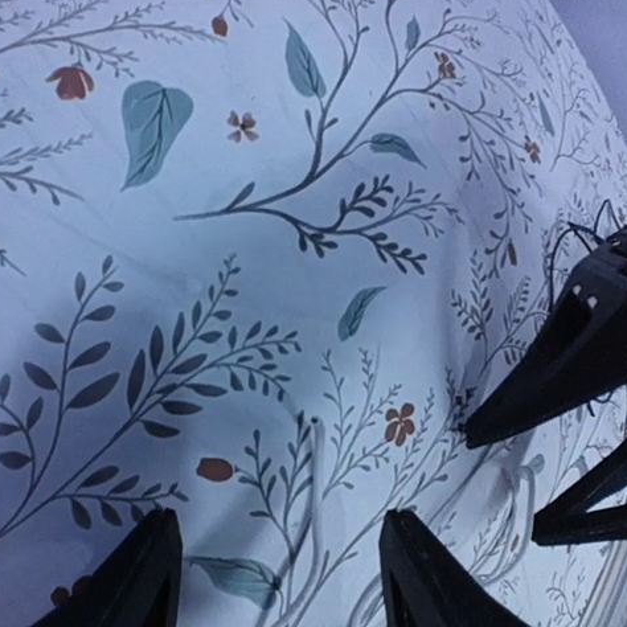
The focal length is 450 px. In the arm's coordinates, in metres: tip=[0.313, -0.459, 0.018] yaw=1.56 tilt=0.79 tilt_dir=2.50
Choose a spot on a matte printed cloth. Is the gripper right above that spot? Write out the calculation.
Matte printed cloth: pixel (208, 253)
Where the gripper would land: (249, 513)
Error right in the image ≈ -0.012 m
Error up in the image ≈ 0.066 m
Image right, in the arm's axes = (cos(yaw), sin(yaw)) = (cos(1.56), sin(1.56)) = (0.011, 1.000)
Image up, in the arm's axes = (-sin(yaw), cos(yaw)) = (-1.000, 0.011)
Move = error right × image right + error up × image up = -0.012 × (0.011, 1.000) + 0.066 × (-1.000, 0.011) = (-0.066, -0.011) m
Target = tip + move = (0.313, -0.459) + (-0.066, -0.011) = (0.247, -0.470) m
Distance to move = √((-0.066)² + (-0.011)²) = 0.067 m
Lined up (within 0.02 m)? 0.067 ≥ 0.02, so no
